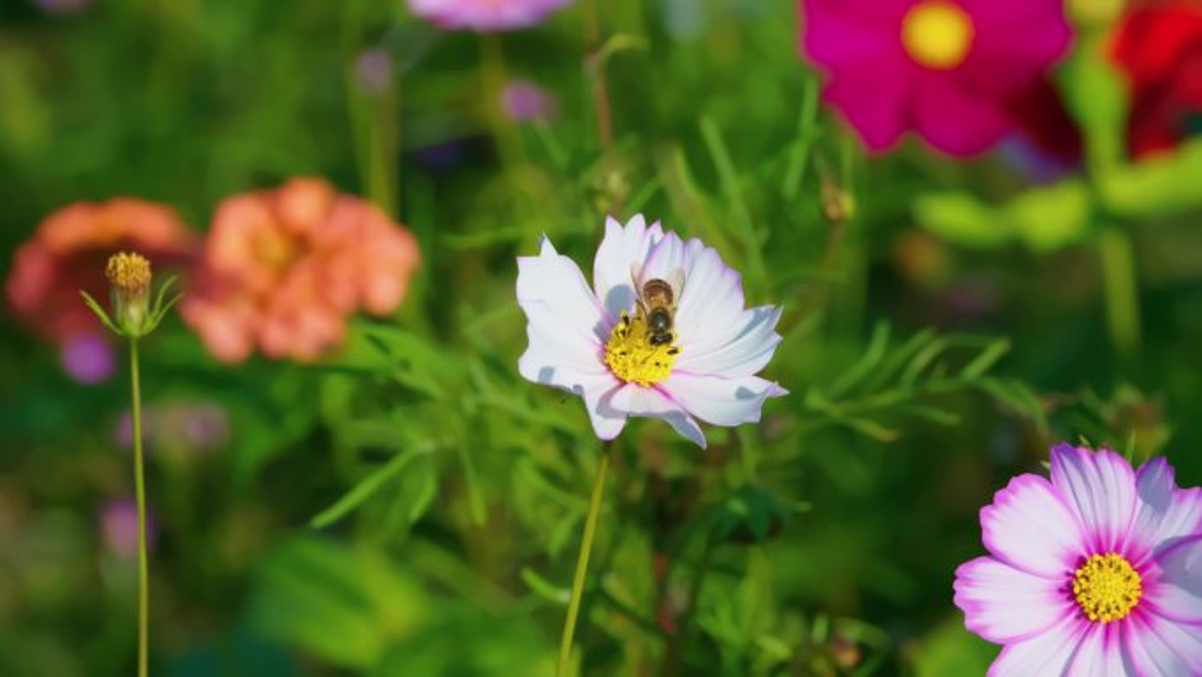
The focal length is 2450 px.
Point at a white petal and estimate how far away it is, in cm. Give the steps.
Position in the image: (721, 396)
Edges: (659, 387), (786, 393)
Span in pixels = √((786 - 659)² + (393 - 387)²) = 127 px
True span ≈ 2.3 cm
Depth = focal length · true span / span in pixels = 2450 · 2.3 / 127 = 44.4 cm
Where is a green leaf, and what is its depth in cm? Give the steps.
Position in the image: (366, 487)
Edges: (313, 526), (429, 445)
Span in pixels = √((429 - 313)² + (526 - 445)²) = 141 px
True span ≈ 3.0 cm
Depth = focal length · true span / span in pixels = 2450 · 3.0 / 141 = 52.1 cm
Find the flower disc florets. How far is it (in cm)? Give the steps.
Position in the image: (638, 354)
Edges: (612, 333), (666, 377)
Span in pixels = √((666 - 612)² + (377 - 333)²) = 70 px
True span ≈ 1.3 cm
Depth = focal length · true span / span in pixels = 2450 · 1.3 / 70 = 45.5 cm
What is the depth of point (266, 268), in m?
0.656
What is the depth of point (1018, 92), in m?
0.738
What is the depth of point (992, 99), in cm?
73.0
